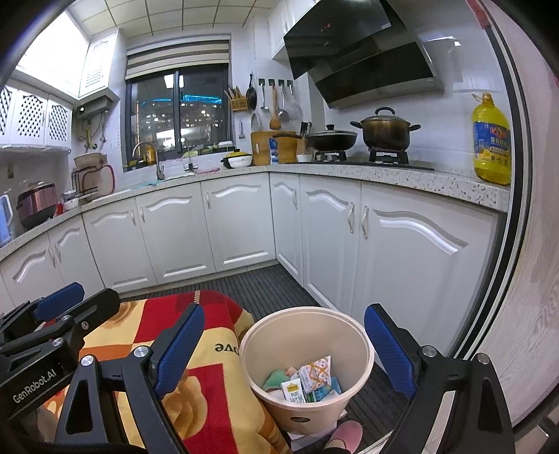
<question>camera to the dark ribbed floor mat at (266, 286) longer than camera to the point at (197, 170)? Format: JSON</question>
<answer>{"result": false}</answer>
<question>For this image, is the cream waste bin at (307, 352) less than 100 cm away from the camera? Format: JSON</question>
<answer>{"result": true}</answer>
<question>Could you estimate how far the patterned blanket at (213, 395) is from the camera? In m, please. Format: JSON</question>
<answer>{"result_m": 0.228}</answer>
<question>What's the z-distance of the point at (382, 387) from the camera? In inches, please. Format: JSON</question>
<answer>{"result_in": 24.3}</answer>
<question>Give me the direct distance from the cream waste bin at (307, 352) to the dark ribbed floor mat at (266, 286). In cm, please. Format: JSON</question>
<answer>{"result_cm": 88.2}</answer>
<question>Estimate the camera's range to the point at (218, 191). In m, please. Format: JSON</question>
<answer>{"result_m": 1.321}</answer>
